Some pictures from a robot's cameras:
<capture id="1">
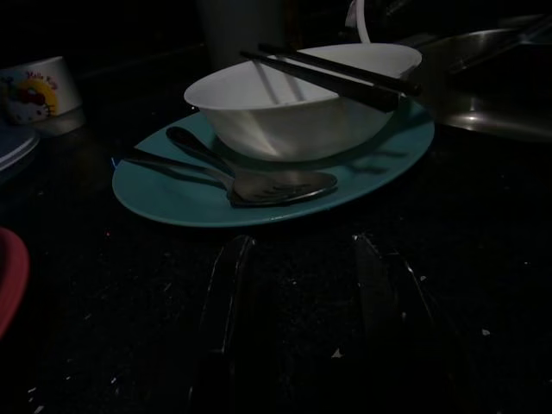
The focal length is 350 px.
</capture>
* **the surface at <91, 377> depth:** 123 mm
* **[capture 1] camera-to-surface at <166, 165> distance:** 241 mm
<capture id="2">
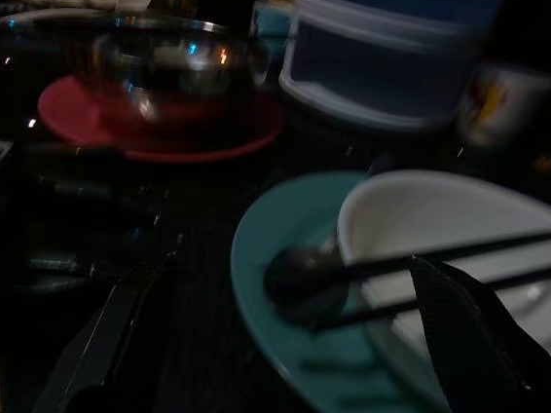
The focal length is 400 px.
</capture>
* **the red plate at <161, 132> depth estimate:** 295 mm
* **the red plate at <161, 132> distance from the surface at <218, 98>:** 51 mm
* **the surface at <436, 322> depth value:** 93 mm
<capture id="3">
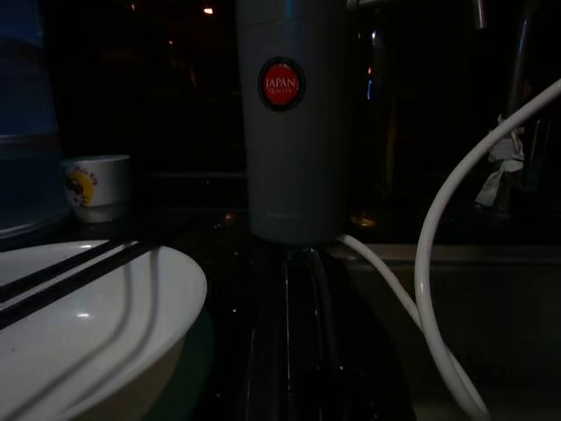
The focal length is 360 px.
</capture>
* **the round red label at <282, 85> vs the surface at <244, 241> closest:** The round red label at <282, 85>
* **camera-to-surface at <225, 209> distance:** 499 mm
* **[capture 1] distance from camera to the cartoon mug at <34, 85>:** 389 mm
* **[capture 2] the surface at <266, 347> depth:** 167 mm
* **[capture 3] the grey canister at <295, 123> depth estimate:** 335 mm
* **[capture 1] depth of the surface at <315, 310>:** 134 mm
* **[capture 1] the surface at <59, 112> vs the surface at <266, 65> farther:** The surface at <59, 112>
